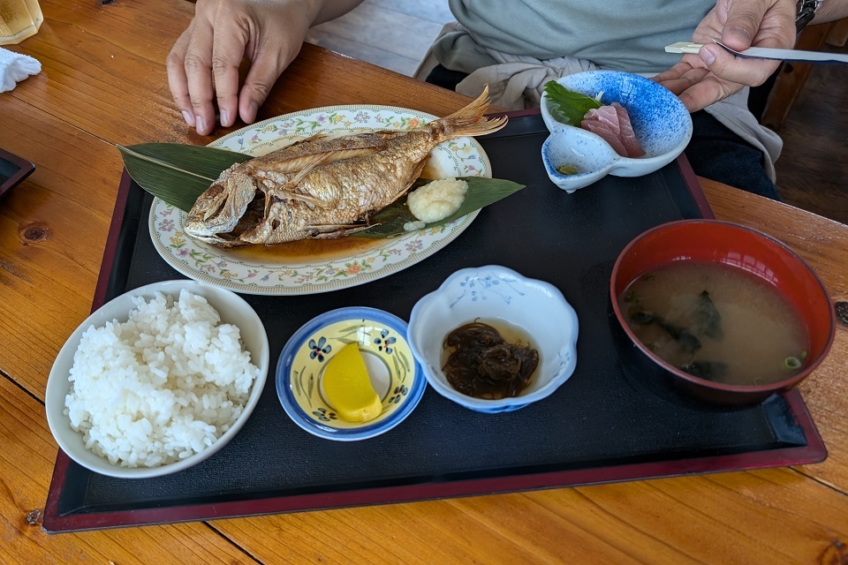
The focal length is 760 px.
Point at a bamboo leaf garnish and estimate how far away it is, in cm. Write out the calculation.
Position in the image: (208, 164)
Edge pixels: (126, 164), (518, 189)
Size in the image = √((518 − 126)² + (189 − 164)²) = 393 px
Real size ≈ 26.7 cm
Depth = focal length × real size ÷ size in the image = 760 × 26.7 ÷ 393 = 51.6 cm
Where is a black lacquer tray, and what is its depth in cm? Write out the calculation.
Position in the image: (446, 430)
Edge pixels: (59, 456), (796, 393)
Size in the image = √((796 − 59)² + (456 − 393)²) = 740 px
Real size ≈ 38.5 cm
Depth = focal length × real size ÷ size in the image = 760 × 38.5 ÷ 740 = 39.5 cm
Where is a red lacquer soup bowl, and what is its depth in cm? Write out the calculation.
Position in the image: (735, 257)
Edge pixels: (618, 259), (832, 338)
Size in the image = √((832 − 618)² + (338 − 259)²) = 228 px
Real size ≈ 11.6 cm
Depth = focal length × real size ÷ size in the image = 760 × 11.6 ÷ 228 = 38.7 cm
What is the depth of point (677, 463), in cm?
37.6
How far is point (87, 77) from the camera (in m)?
0.62
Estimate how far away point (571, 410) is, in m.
0.40
